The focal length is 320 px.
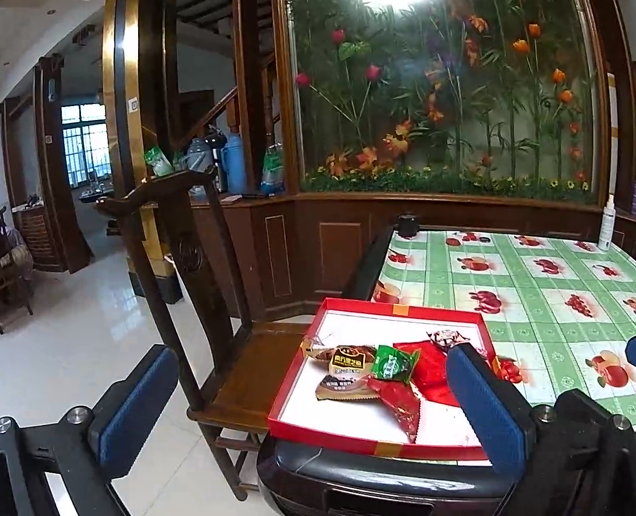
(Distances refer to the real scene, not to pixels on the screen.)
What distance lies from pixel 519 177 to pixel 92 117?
611.8 centimetres

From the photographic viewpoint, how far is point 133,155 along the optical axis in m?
1.81

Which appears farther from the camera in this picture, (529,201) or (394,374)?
(529,201)

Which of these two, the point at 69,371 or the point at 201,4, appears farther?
the point at 201,4

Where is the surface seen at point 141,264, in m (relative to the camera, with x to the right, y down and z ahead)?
(-0.326, 0.013, 0.524)

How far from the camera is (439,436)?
10.31 inches

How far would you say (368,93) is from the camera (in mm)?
1458

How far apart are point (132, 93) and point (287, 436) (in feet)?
7.29

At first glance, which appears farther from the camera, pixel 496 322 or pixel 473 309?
pixel 473 309

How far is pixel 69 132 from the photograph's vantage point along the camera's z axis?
378.5cm

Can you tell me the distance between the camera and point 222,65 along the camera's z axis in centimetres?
441.6

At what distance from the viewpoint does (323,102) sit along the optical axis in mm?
1549

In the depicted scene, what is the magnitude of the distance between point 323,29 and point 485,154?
1.08 m

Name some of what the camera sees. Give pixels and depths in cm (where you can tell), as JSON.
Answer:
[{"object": "green fruit-print cloth", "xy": [559, 287], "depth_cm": 54.5}, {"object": "white spray bottle", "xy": [606, 225]}, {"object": "brown snack packet", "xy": [346, 366], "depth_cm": 34.2}, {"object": "patterned candy", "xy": [448, 337], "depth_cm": 41.1}, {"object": "green packet", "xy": [394, 362], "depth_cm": 31.8}, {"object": "dark wooden chair", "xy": [203, 307], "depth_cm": 71.7}]

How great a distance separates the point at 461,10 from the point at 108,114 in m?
2.37

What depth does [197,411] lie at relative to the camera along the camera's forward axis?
2.095 feet

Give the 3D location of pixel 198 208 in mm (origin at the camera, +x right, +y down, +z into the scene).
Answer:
(-680, -280, 1710)

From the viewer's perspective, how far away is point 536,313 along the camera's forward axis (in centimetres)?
47.6
